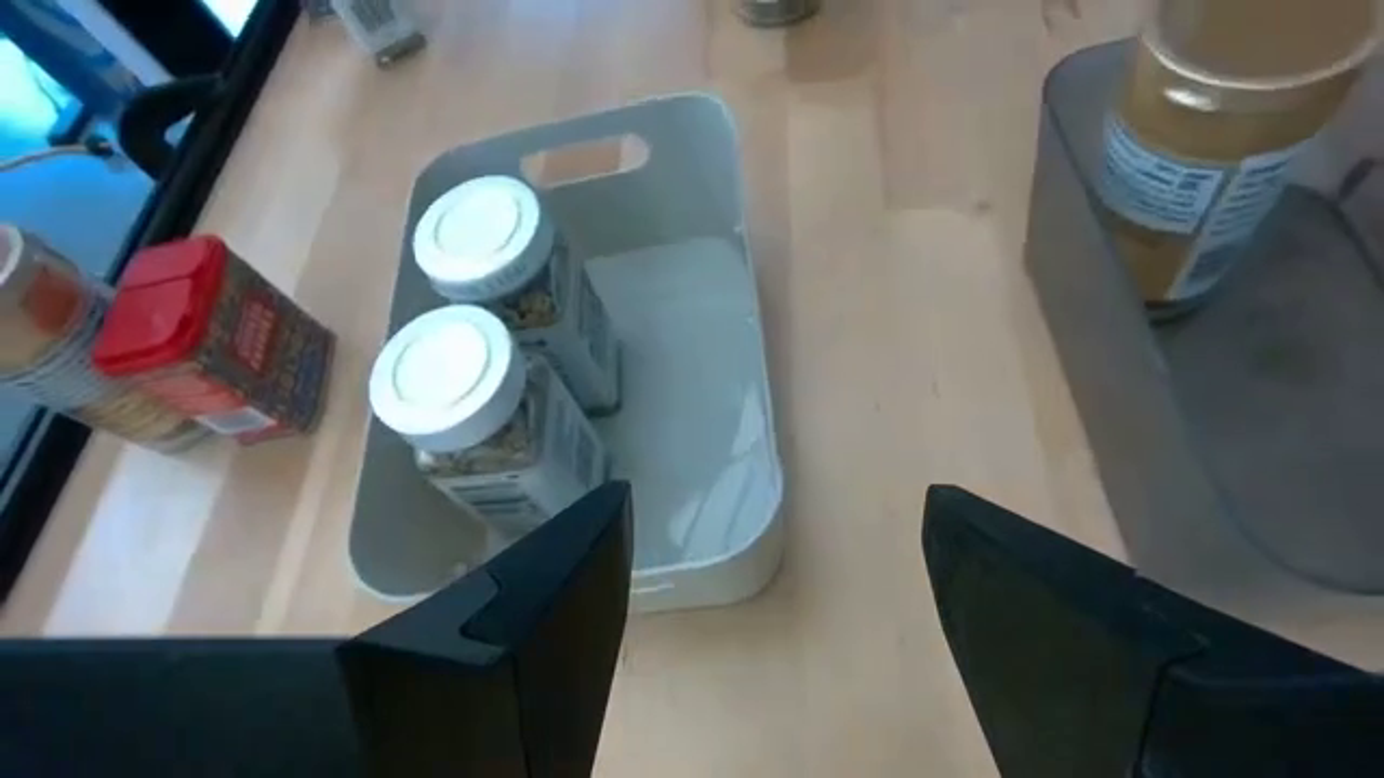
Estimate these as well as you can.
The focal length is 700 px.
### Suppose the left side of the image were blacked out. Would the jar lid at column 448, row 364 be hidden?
yes

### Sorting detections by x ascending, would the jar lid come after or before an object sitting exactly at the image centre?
before

